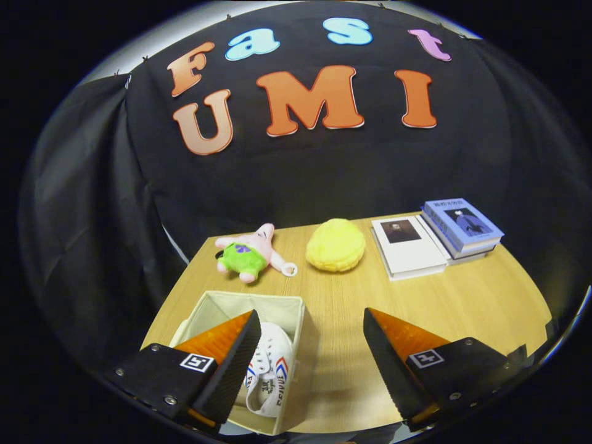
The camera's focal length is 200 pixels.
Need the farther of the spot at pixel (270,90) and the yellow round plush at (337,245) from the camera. spot at pixel (270,90)
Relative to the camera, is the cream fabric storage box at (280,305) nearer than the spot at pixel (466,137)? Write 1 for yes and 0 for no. 1
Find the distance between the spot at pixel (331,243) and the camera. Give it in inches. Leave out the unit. 19.0
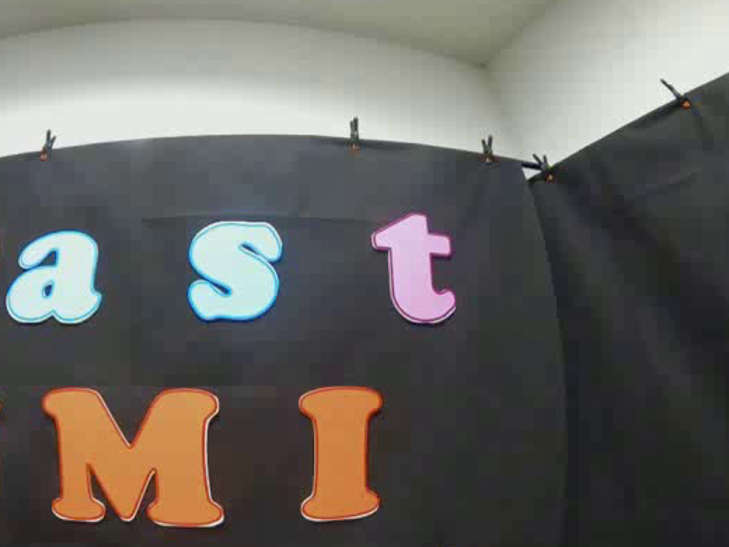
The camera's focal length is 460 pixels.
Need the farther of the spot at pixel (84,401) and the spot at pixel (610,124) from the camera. spot at pixel (610,124)
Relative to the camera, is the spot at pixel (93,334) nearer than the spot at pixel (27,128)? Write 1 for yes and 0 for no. 1
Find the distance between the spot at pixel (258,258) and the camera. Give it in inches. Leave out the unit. 37.0
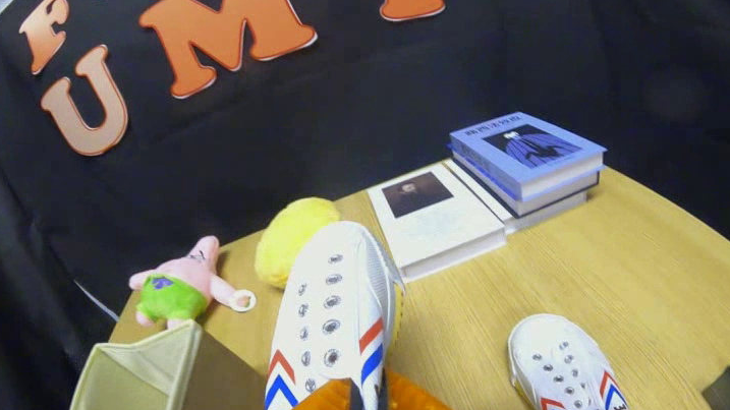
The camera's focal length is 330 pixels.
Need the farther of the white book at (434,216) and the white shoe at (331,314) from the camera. white book
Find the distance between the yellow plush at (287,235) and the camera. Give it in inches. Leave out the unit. 18.4
